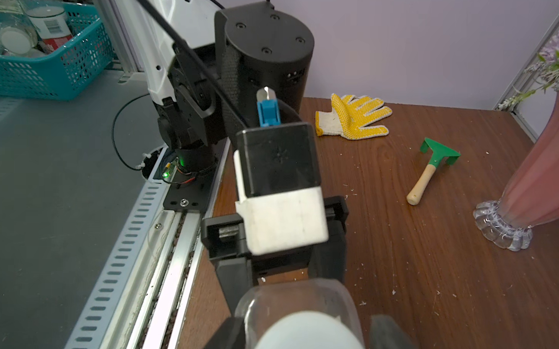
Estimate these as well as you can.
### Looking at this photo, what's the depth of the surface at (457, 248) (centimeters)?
41.1 centimeters.

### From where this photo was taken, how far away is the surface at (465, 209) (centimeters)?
46.3 centimeters.

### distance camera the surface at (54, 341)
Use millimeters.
329 millimeters.

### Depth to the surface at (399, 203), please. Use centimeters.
46.9 centimeters.

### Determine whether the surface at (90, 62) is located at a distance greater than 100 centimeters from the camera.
No.

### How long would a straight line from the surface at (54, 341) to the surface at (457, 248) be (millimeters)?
586 millimeters.

